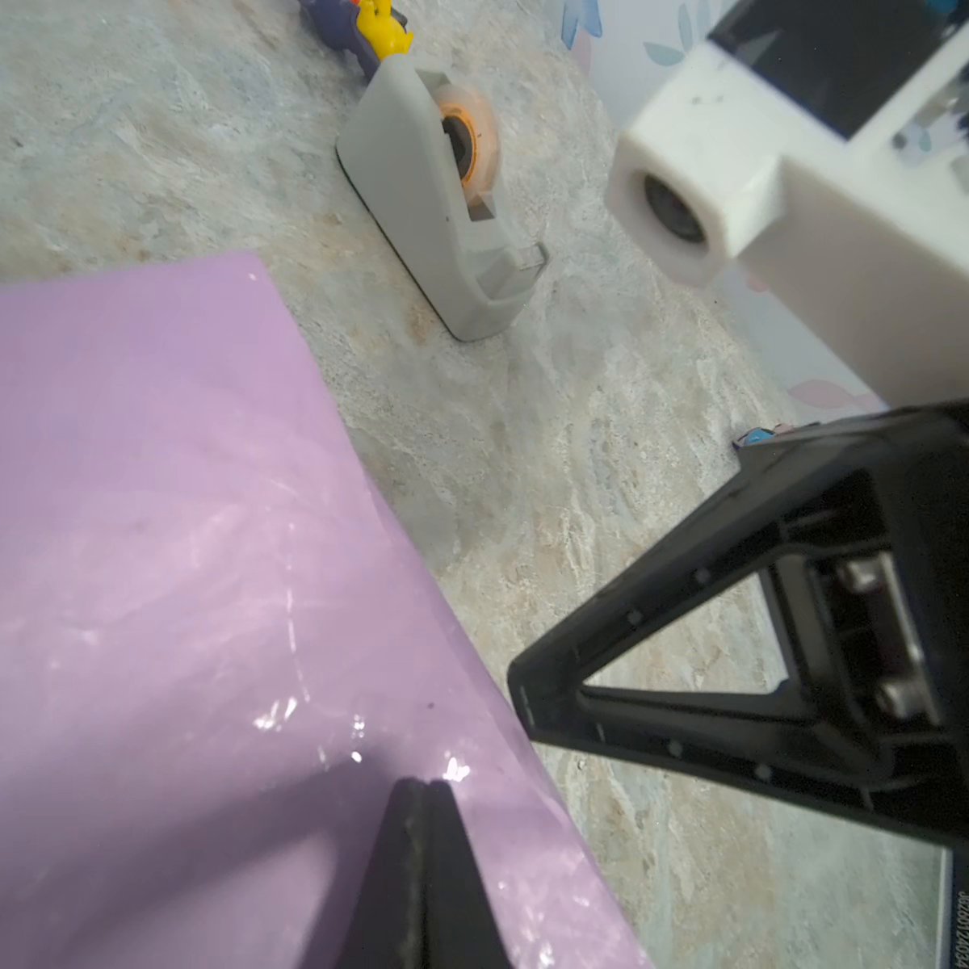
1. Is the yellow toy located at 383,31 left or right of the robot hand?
left
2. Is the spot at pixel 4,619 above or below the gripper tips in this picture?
above
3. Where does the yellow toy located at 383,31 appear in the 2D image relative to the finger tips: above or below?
above
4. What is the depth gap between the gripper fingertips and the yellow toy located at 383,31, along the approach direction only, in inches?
12.0
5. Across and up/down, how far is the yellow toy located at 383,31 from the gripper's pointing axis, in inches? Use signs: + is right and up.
(-0.8, 6.5)
